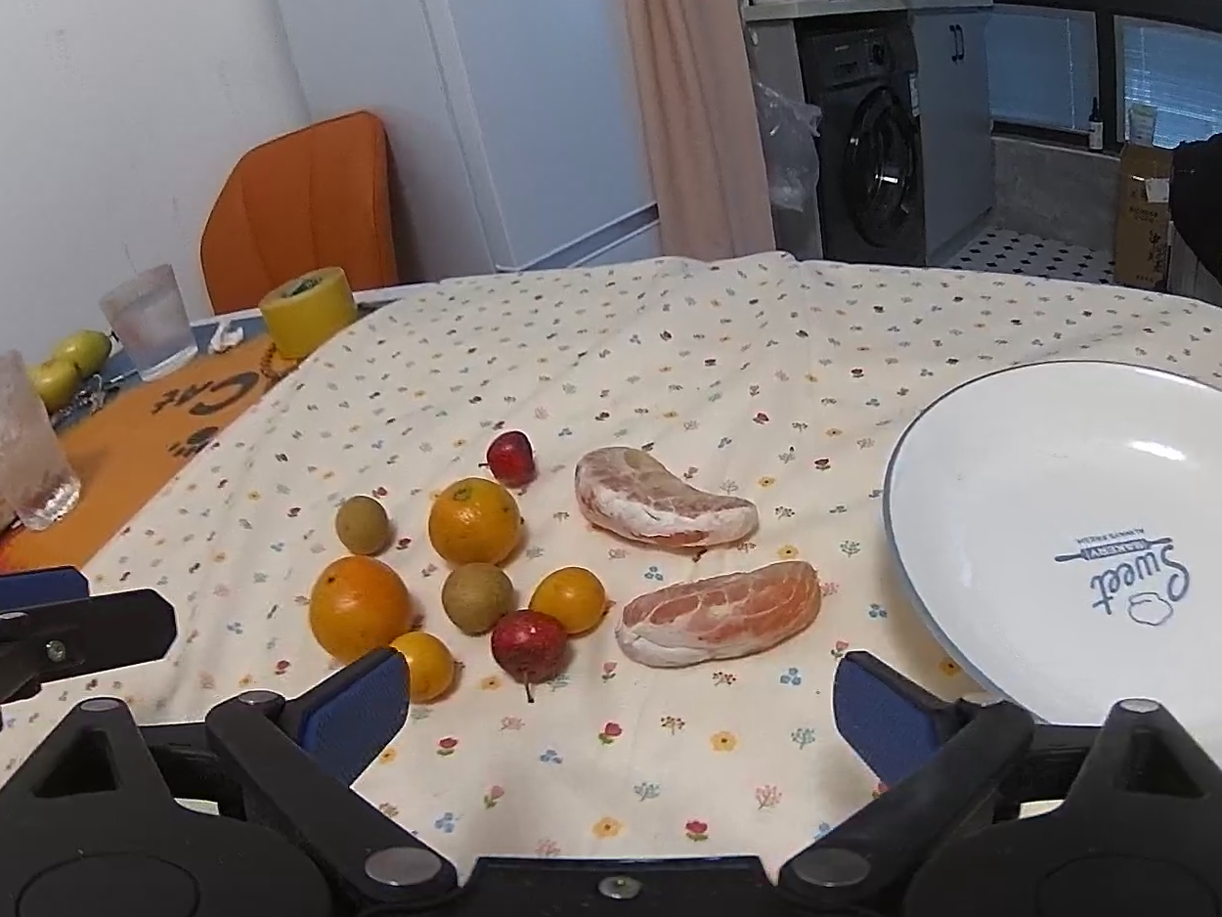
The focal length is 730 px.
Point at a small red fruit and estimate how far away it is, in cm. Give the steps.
Pixel: (525, 641)
Endpoints: (491, 639), (564, 655)
Apparent size = √((564 - 491)² + (655 - 639)²) = 75 px
Actual size ≈ 2.6 cm
Distance = focal length · actual size / apparent size = 730 · 2.6 / 75 = 25.3 cm
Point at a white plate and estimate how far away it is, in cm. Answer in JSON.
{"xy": [1100, 531], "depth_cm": 24.1}
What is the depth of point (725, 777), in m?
0.206
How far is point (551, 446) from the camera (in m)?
0.371
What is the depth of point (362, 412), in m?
0.448
